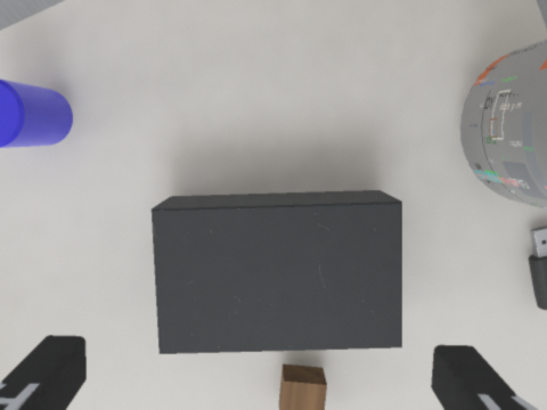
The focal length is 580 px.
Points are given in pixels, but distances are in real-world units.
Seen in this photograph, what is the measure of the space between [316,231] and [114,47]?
4.62 inches

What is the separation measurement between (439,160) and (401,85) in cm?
3.6

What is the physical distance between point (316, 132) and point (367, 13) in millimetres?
54

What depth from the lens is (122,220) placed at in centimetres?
25.2

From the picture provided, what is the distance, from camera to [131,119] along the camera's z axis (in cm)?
24.7

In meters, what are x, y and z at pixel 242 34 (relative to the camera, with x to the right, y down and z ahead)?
(-0.013, -0.072, 0.243)

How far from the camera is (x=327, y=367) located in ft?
0.858

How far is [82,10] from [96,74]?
2.7 cm

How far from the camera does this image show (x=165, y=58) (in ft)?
0.800

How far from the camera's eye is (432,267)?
25.6 cm

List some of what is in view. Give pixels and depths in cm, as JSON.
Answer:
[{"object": "cylinder", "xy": [11, 114], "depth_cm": 19.4}, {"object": "cube", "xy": [302, 387], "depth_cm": 24.3}, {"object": "block", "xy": [278, 271], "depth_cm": 21.1}]

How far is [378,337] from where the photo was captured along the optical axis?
0.214 metres

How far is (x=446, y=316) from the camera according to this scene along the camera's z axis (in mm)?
259

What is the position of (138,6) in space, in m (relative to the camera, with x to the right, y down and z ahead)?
(-0.056, -0.083, 0.241)

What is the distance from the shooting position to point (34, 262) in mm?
254
